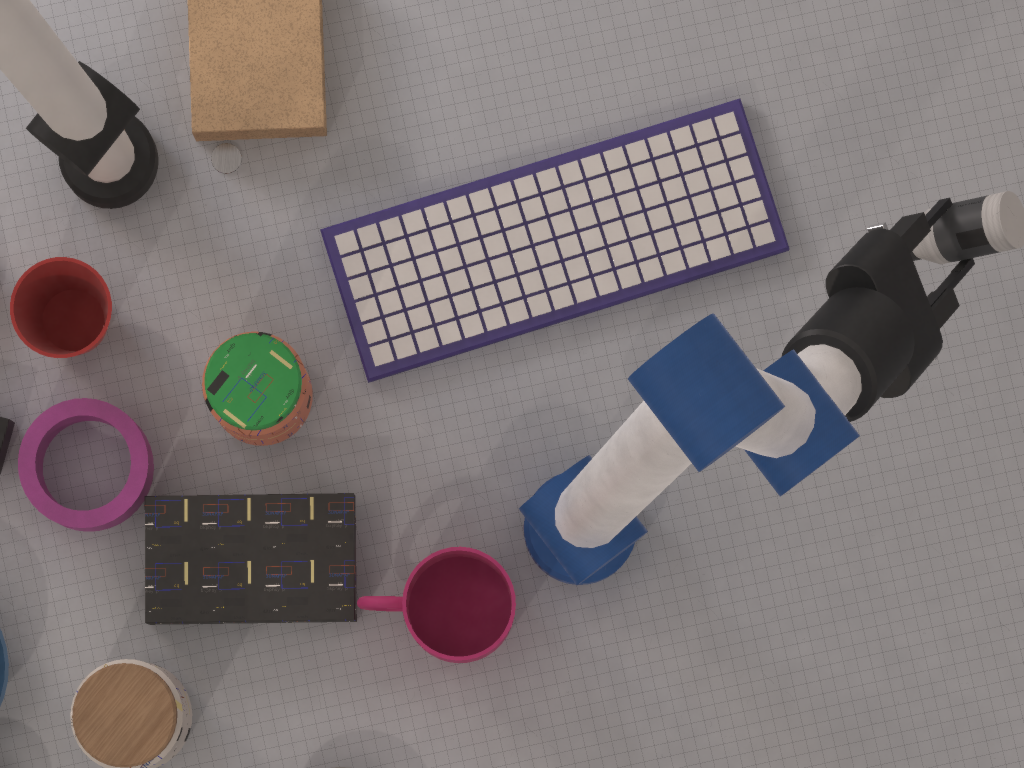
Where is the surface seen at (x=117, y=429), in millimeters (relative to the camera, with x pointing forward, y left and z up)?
(2807, 313, -36)

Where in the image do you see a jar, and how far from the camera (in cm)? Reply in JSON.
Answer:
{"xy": [257, 388], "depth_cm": 273.8}

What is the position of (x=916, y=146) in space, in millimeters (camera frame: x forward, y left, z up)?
(2883, -330, 194)

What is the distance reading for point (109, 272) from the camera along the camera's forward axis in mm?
2869

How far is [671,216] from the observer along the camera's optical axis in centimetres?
286.2

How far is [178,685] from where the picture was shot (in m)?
2.782

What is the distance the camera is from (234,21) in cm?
284.7

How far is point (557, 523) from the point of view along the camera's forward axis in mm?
2701

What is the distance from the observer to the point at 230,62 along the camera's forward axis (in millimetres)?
2844

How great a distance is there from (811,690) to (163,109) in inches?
27.79

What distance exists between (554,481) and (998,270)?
433 mm

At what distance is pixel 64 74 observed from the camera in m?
2.507

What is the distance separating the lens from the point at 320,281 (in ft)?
9.412

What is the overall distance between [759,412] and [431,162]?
730 mm

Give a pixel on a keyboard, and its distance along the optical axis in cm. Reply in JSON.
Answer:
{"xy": [554, 240], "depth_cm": 285.9}

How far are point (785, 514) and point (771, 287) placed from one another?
18.5cm
